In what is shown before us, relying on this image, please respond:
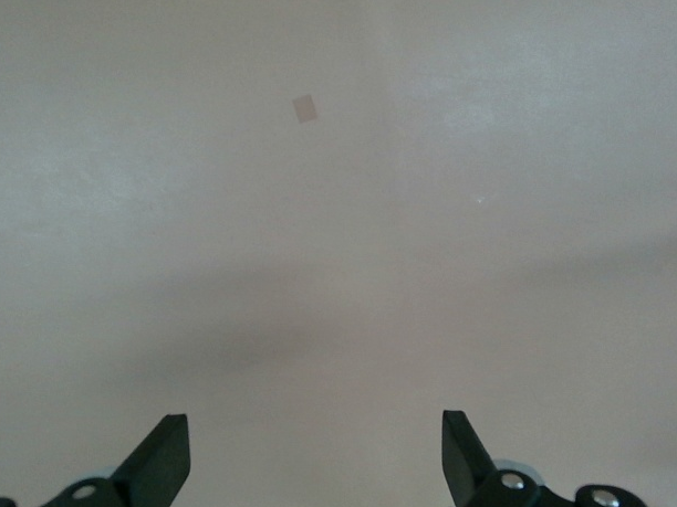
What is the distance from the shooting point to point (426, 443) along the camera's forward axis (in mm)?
601

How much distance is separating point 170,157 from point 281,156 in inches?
5.52

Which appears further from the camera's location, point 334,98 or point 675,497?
point 675,497

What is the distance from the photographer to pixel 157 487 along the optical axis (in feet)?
0.41

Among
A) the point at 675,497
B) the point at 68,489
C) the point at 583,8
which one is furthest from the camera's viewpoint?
the point at 675,497

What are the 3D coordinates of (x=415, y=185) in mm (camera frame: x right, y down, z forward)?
(97, -86, 538)

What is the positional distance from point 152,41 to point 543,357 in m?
0.64

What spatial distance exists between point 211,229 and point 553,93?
45.6cm

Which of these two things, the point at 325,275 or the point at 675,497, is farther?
the point at 675,497

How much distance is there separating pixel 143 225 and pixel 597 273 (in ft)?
1.95

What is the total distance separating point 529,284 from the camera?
55.4cm

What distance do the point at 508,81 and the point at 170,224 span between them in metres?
0.46

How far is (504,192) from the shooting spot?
0.54m

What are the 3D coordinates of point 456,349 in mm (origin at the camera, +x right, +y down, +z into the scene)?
(159, 130, 574)

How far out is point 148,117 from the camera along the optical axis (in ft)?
1.76

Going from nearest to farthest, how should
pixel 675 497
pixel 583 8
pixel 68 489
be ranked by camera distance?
pixel 68 489, pixel 583 8, pixel 675 497

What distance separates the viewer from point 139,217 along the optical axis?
1.833 feet

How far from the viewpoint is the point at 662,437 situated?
585 mm

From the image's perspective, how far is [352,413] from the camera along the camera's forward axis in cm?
59.7

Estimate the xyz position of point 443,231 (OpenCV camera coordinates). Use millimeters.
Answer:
(134, -28, 546)

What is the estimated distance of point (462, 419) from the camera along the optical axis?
13.8 centimetres

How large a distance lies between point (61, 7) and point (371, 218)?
0.45 meters
